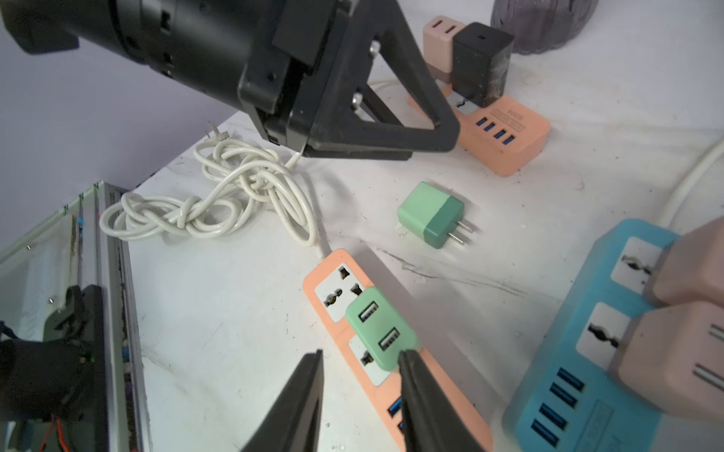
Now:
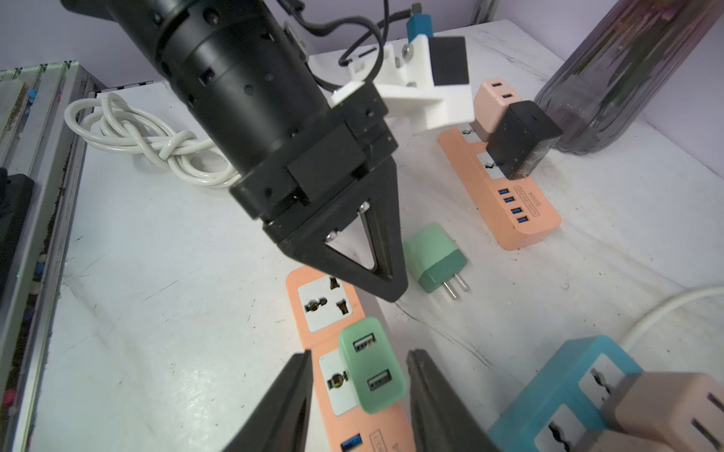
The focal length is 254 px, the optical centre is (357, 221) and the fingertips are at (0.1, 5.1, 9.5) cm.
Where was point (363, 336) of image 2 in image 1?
[366, 306]
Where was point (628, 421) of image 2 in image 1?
[666, 293]
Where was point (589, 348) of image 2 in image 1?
[614, 238]
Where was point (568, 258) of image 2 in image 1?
[576, 157]
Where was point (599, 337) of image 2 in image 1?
[623, 222]
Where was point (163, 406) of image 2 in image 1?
[242, 426]
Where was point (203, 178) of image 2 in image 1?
[217, 229]
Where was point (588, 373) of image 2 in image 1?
[620, 262]
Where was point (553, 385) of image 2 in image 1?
[585, 288]
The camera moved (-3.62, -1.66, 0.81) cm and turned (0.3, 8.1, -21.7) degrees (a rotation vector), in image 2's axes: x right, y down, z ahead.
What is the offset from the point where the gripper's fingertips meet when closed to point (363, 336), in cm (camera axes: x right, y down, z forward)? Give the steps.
In image 1: (366, 306)
Lens distortion: small
Without the rotation = (366, 306) rotated by (-0.3, -8.1, 21.7) degrees = (298, 299)
Shift in x = 298 - 363 = -65 px
Pixels from centre = 298 - 357 = -59 px
Depth = (focal length * move right - pixels from centre * move ahead) / shift = (254 * (-3.62) - (-59) * 0.81) / (-65) = (-919.48 - (-47.79)) / (-65) = -871.69 / (-65) = 13.4 cm
Right of the camera: about 0.3 cm
Down from the camera: about 5.7 cm
From the fingertips = (right, down, depth) - fingertips = (0.3, 5.7, 13.4) - (0.1, 5.1, 9.5) = (0.2, 0.6, 3.9) cm
Would closing now pinch that exact spot? no
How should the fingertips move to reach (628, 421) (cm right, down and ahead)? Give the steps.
In image 1: (666, 293)
Lens distortion: small
Without the rotation = (666, 293) rotated by (-0.3, -8.1, 21.7) degrees = (551, 374)
Shift in x = 551 - 628 = -77 px
Pixels from centre = 551 - 357 = 194 px
Depth = (focal length * move right - pixels from centre * move ahead) / shift = (254 * (-3.62) - 194 * 0.81) / (-77) = (-919.48 - 157.14) / (-77) = -1076.62 / (-77) = 14.0 cm
Right of the camera: about 15.0 cm
Down from the camera: about 10.3 cm
From the fingertips = (right, down, depth) - fingertips = (15.0, 10.3, 14.0) - (0.1, 5.1, 9.5) = (14.9, 5.2, 4.5) cm
Would closing now pinch that exact spot? no
